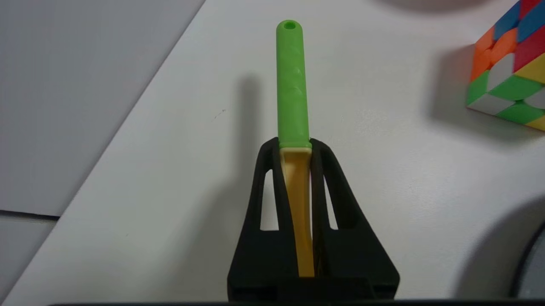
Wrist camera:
depth of the point at (519, 72): 14 cm
depth diff the point at (90, 200) - the toy spoon @ (294, 85): 4 cm
farther item, the point at (491, 185) vs the point at (87, 47): the point at (87, 47)
depth to the point at (135, 58): 19 cm
depth to the point at (223, 75): 19 cm
